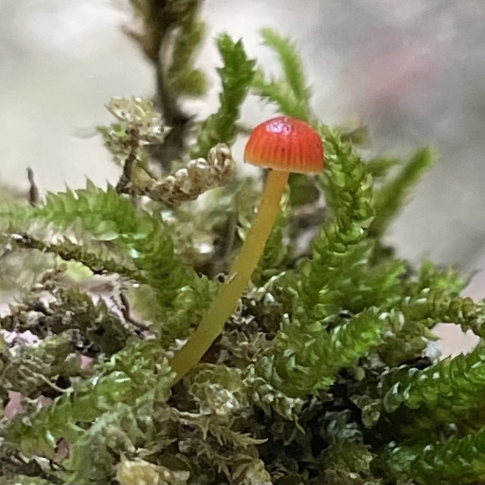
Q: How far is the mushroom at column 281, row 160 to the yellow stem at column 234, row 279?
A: 0.8 cm.
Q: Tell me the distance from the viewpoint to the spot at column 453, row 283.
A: 7.0 cm.
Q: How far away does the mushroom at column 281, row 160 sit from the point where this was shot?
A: 5.7 cm.
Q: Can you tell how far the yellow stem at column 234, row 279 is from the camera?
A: 6.2 cm.
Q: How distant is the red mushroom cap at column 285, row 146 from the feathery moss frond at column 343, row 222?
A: 0.6 cm.
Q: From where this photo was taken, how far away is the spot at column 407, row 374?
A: 6.3 cm.
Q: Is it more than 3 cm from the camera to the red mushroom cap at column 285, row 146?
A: Yes.
